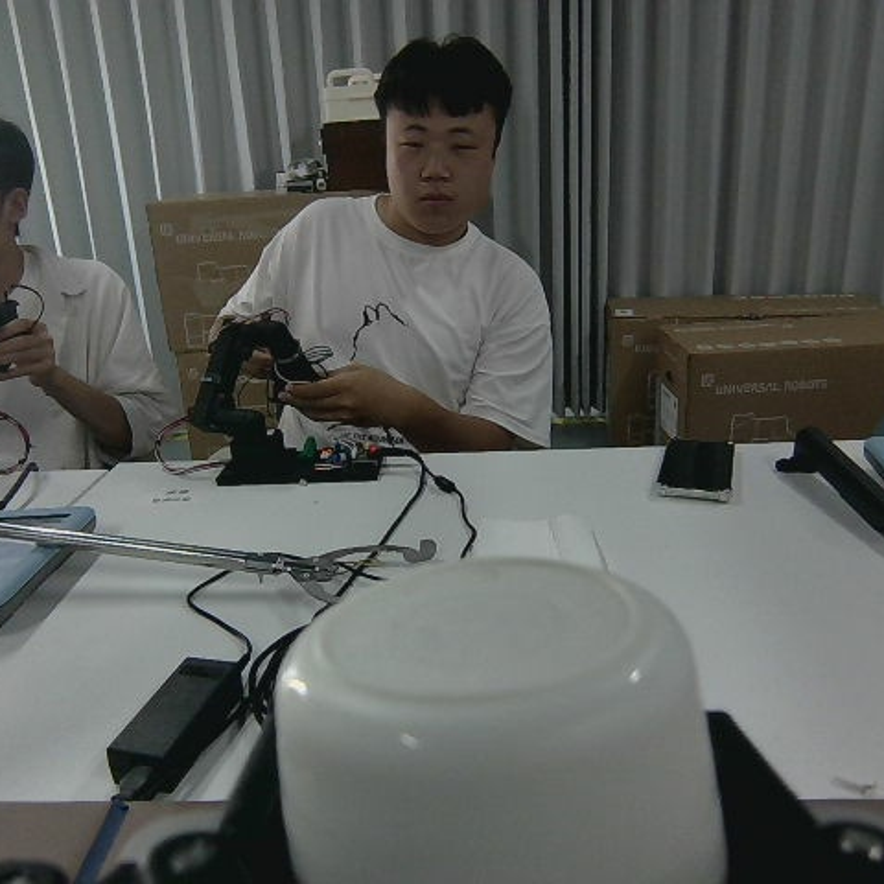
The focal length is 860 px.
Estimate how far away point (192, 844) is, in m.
0.11
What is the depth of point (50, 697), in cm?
65.8
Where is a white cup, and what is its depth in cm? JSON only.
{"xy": [492, 722], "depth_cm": 10.0}
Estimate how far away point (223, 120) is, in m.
3.06
